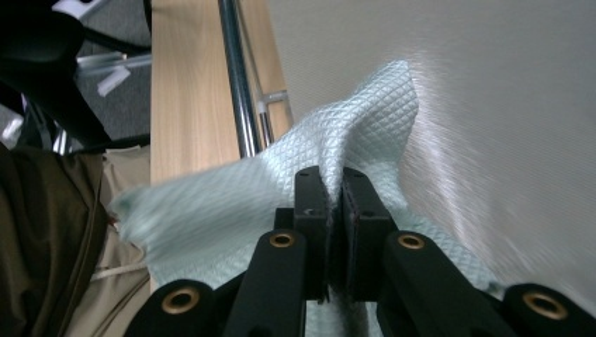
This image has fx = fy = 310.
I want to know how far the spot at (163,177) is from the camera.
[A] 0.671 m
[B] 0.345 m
B

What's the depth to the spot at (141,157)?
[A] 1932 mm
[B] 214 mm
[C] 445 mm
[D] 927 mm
C

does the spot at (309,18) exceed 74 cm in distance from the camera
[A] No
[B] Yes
A

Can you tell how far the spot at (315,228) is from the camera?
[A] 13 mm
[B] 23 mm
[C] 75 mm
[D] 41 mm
C

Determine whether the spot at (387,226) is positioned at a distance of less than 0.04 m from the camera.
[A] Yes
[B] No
B

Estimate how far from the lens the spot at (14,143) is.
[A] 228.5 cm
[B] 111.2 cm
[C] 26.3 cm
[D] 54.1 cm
B

